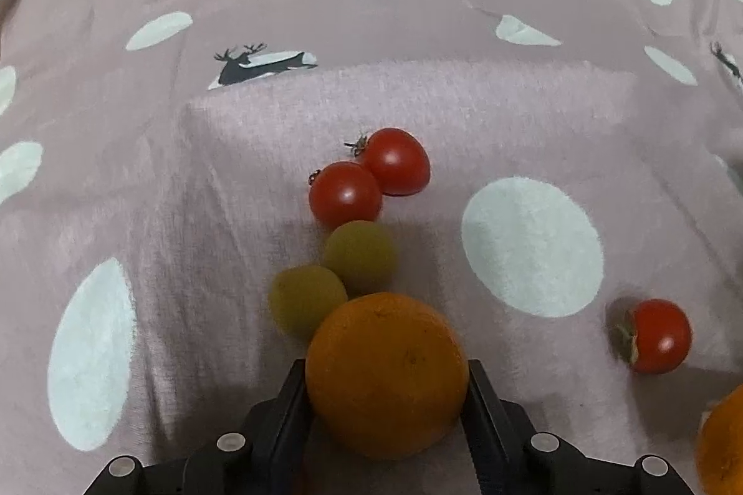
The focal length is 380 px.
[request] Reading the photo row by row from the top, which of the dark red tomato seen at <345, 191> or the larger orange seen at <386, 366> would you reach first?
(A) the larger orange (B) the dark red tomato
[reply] (B)
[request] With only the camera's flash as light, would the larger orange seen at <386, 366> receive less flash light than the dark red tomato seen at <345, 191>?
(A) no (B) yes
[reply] (A)
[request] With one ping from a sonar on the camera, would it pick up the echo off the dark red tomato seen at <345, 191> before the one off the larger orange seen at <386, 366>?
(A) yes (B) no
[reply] (B)
